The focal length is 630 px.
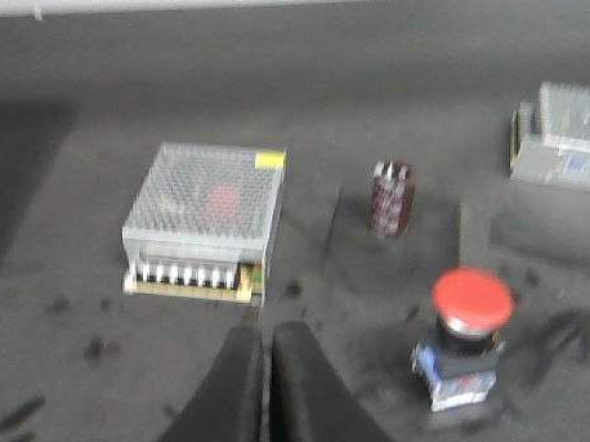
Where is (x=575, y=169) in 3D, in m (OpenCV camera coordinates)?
(0.221, -0.041, 0.517)

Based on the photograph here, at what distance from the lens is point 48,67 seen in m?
0.69

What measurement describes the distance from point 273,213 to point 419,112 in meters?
0.24

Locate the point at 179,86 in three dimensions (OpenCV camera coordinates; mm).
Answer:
(-119, -139, 653)

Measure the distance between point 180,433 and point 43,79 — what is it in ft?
2.16

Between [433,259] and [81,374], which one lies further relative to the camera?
[433,259]

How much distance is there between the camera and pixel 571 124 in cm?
53.1

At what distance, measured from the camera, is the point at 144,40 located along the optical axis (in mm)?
740

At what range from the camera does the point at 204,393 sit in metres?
0.09

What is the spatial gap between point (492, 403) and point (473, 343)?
0.191 feet

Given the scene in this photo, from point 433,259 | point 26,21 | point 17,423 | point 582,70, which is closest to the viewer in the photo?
point 17,423

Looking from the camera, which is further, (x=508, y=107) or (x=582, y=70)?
(x=582, y=70)

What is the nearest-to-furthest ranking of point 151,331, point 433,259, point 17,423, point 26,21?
point 17,423 < point 151,331 < point 433,259 < point 26,21

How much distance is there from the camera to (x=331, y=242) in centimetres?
47.2

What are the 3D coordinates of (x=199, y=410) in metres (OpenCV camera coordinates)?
(-0.013, 0.026, 0.086)

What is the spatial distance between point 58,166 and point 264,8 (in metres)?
0.39

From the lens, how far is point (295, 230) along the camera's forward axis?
483 mm

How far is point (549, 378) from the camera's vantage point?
15.19 inches

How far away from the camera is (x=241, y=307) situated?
1.380ft

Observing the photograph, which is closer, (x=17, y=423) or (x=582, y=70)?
(x=17, y=423)

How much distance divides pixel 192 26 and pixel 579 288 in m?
0.54

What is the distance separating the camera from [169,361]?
38.6 cm

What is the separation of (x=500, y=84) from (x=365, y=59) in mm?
144
